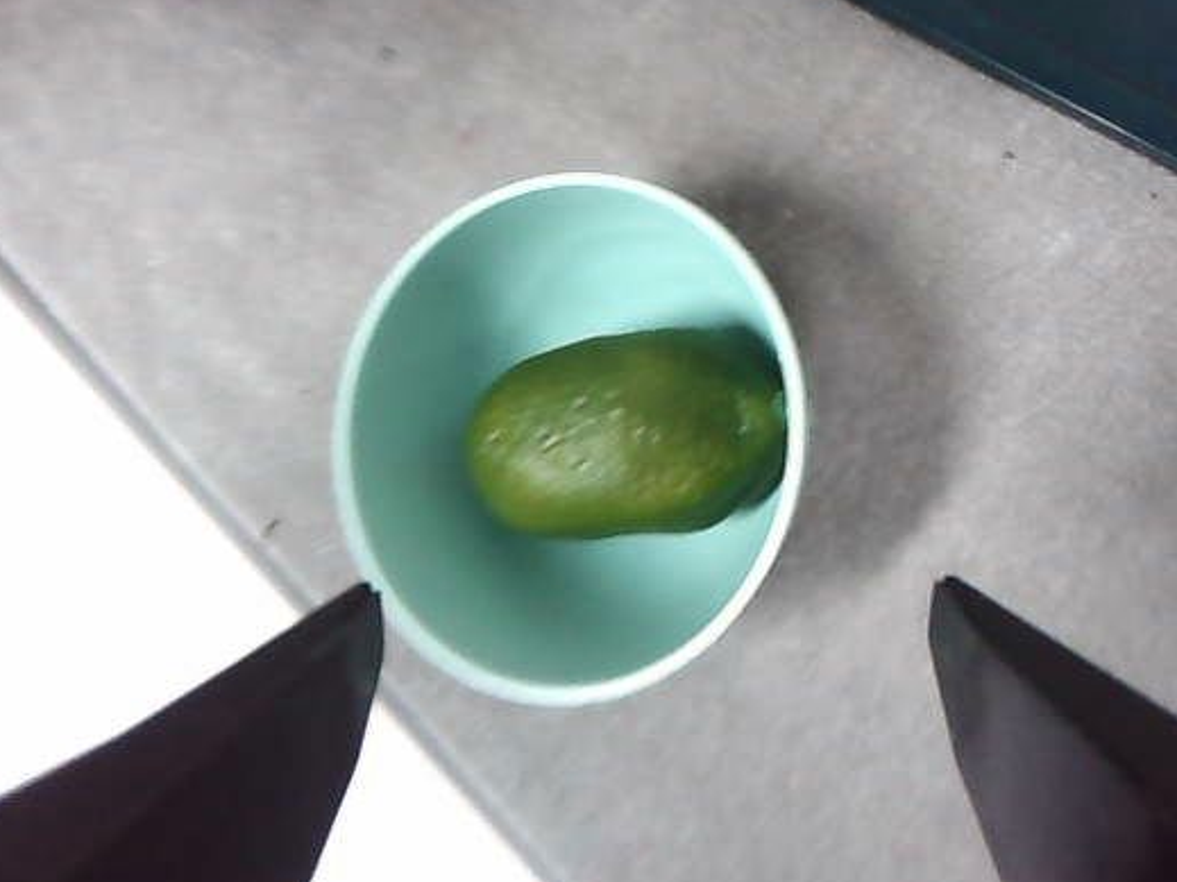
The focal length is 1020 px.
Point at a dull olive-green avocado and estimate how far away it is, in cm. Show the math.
Position in the image: (649, 429)
Opposite edges: (619, 337), (633, 531)
Apparent size = sqrt((633 - 619)**2 + (531 - 337)**2) = 195 px
Physical size ~ 4.6 cm
Distance from the camera = focal length * physical size / apparent size = 1020 * 4.6 / 195 = 24.1 cm
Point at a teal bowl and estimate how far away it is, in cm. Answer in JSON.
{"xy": [554, 259], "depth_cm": 27.2}
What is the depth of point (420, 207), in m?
0.325
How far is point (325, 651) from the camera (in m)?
0.104
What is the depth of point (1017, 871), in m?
0.100
